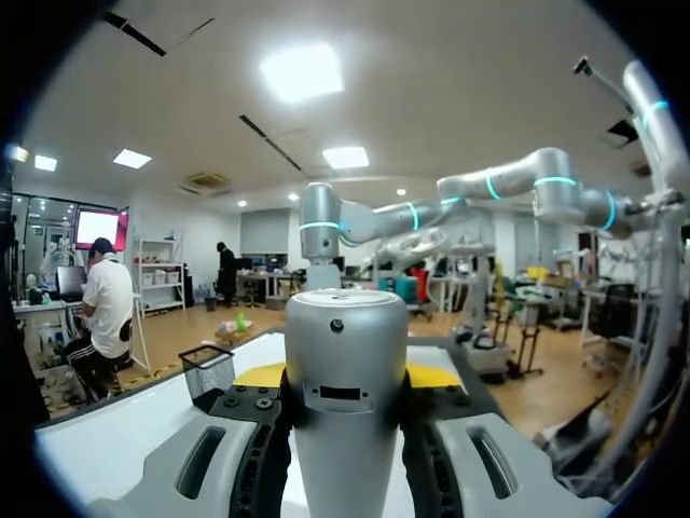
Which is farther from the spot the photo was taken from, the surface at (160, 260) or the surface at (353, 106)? The surface at (160, 260)
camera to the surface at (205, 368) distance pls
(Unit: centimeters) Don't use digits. Twenty-six centimetres
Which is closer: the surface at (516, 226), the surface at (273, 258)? The surface at (516, 226)
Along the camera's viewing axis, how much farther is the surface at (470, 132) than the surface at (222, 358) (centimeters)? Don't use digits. One hundred eighty-two centimetres
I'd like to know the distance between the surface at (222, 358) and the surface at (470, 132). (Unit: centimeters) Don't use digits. Three hundred six centimetres
